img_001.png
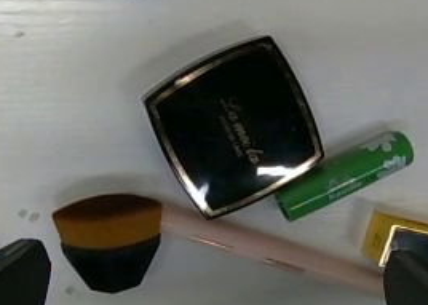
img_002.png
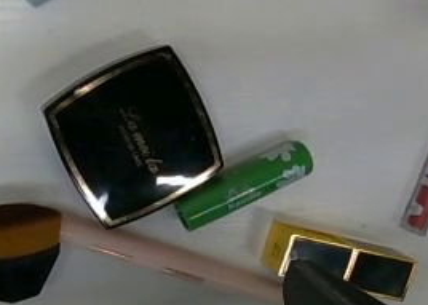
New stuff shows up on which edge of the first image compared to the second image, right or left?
left

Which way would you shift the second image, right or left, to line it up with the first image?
right

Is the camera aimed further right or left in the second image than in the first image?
right

